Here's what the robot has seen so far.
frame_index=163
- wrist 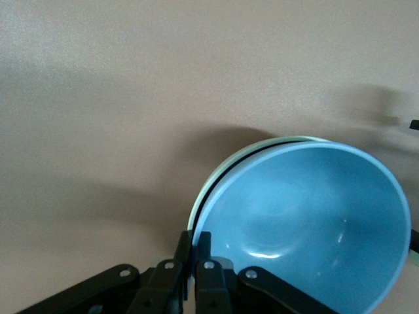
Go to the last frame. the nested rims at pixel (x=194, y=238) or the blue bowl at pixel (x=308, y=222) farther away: the blue bowl
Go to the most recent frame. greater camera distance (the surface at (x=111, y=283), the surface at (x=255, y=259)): the surface at (x=255, y=259)
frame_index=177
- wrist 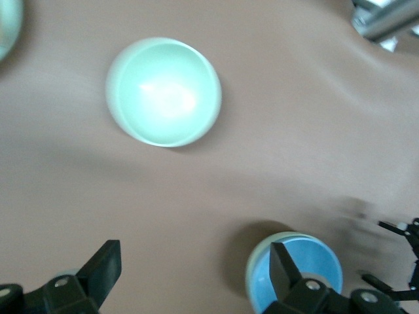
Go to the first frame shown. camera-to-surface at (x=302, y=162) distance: 17.7 centimeters
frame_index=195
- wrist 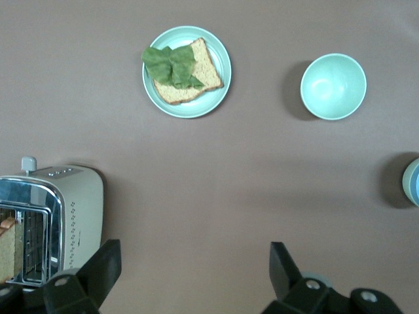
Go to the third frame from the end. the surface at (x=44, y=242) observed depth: 20.1 centimeters
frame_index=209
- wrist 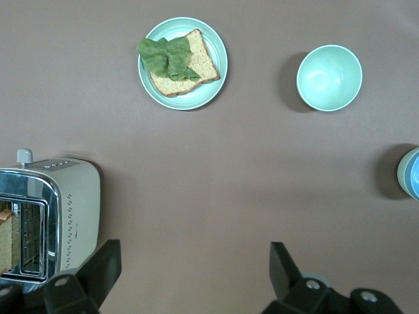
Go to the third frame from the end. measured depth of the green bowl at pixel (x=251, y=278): 35.0 centimeters
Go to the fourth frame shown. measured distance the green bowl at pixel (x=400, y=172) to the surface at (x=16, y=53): 92.7 centimeters
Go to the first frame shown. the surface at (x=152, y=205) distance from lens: 20.5 centimeters
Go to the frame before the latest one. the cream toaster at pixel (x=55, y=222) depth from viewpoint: 45.6 centimeters
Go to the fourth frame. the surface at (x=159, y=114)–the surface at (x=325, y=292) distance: 55.5 centimeters
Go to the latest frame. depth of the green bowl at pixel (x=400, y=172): 56.2 centimeters
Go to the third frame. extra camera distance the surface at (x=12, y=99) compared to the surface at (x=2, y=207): 16.3 centimeters
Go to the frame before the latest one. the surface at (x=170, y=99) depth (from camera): 57.5 centimeters
